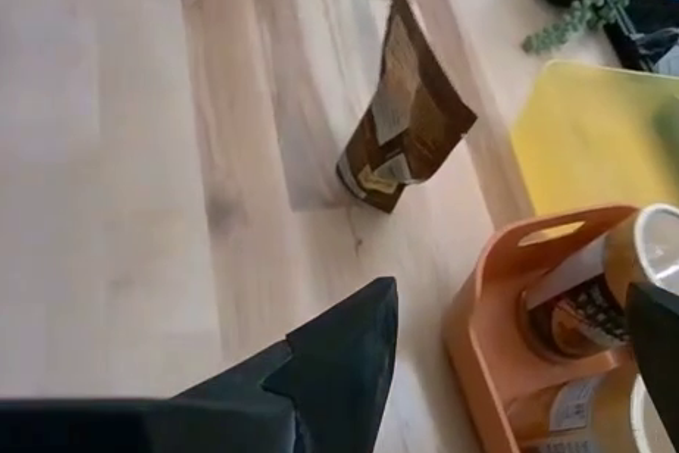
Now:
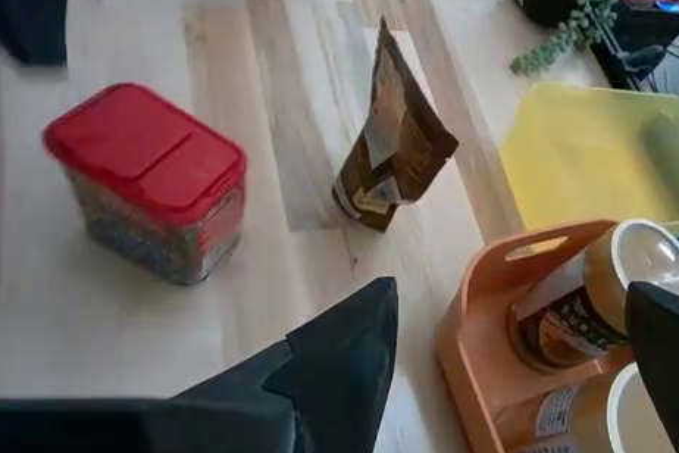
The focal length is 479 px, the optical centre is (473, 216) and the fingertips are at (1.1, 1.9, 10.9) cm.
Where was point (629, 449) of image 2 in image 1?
[654, 447]
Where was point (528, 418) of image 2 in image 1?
[541, 410]
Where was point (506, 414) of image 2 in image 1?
[516, 405]
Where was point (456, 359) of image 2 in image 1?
[466, 347]
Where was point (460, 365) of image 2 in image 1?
[471, 353]
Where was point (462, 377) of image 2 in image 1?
[472, 365]
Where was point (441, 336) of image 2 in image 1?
[450, 322]
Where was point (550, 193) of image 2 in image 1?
[563, 176]
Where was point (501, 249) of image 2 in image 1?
[515, 233]
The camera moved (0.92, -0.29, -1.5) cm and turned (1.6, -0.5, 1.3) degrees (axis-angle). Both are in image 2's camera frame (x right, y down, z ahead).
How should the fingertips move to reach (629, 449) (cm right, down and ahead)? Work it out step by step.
In image 1: (654, 447)
Lens distortion: small
Without the rotation = (654, 447) rotated by (-1.6, 0.5, -1.3) degrees = (667, 460)
Disparity in x = 667 - 629 = 38 px
Pixels from centre = 667 - 473 = 194 px
Depth = (focal length · move right - pixels from centre · move ahead) / disparity = (479 · 0.92 - 194 · (-1.5)) / 38 = (440.68 - (-291)) / 38 = 731.68 / 38 = 19.3 cm
Right of the camera ≈ 6.4 cm
Down from the camera ≈ 9.5 cm
Offset = (right, down, depth) - fingertips = (6.4, 9.5, 19.3) - (1.1, 1.9, 10.9) = (5.3, 7.6, 8.4) cm
Between the fingers? no
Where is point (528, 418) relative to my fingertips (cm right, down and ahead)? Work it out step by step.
In image 1: (541, 410)
Lens distortion: small
Without the rotation = (541, 410) rotated by (-1.6, 0.5, -1.3) degrees = (551, 424)
Disparity in x = 551 - 528 = 23 px
Pixels from centre = 551 - 473 = 78 px
Depth = (focal length · move right - pixels from centre · move ahead) / disparity = (479 · 0.92 - 78 · (-1.5)) / 23 = (440.68 - (-117)) / 23 = 557.68 / 23 = 24.2 cm
Right of the camera = (x - centre x) · depth / focal length = (528 - 473) · 24.2 / 479 = 2.8 cm
Down from the camera = (y - centre y) · depth / focal length = (418 - 216) · 24.2 / 479 = 10.2 cm
Offset = (right, down, depth) - fingertips = (2.8, 10.2, 24.2) - (1.1, 1.9, 10.9) = (1.7, 8.3, 13.3) cm
Between the fingers? no
